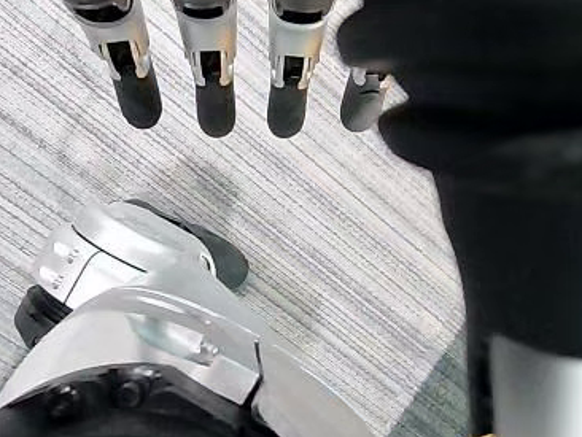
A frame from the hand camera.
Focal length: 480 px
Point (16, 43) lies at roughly 53.8cm from the camera.
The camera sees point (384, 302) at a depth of 68.6cm.
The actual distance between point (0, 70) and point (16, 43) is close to 3.7cm.
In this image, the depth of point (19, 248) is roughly 54.6cm.
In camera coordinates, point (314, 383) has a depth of 14.6cm.
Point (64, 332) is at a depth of 19.1cm.
